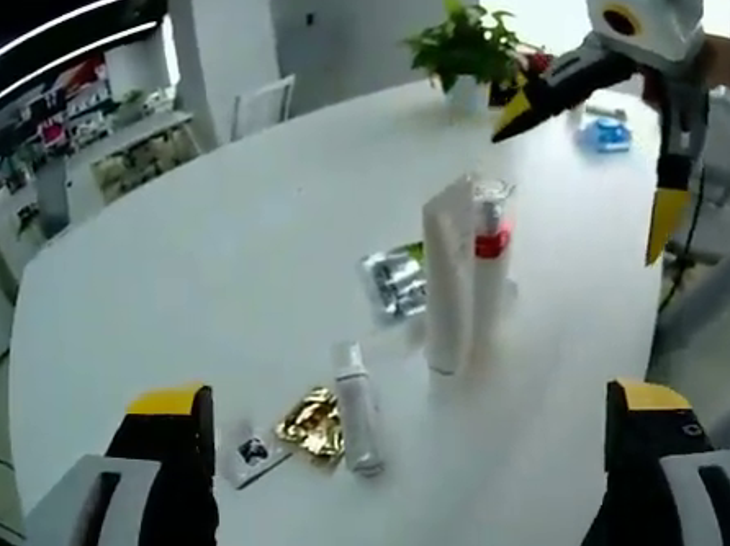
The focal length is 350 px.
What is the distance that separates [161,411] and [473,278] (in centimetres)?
21.2

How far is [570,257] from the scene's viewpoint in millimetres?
387

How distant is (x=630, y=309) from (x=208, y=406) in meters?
0.40

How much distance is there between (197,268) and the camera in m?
0.48

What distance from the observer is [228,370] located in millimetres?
334

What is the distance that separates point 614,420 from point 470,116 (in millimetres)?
1003

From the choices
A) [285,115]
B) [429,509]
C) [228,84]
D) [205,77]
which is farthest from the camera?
[228,84]

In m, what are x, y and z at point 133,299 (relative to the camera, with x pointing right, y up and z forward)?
(-0.356, -0.049, 0.445)

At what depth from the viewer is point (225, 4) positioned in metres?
1.79

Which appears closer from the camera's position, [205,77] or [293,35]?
[205,77]

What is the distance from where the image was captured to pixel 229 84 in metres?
2.20

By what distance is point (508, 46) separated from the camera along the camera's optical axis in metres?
0.78

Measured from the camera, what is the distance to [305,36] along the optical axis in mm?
2572

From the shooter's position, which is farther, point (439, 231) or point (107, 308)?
point (107, 308)

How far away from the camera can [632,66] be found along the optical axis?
5.94 inches

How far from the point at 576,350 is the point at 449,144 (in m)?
0.59

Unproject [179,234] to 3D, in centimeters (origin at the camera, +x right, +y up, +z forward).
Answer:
(-34.8, 6.3, 57.8)
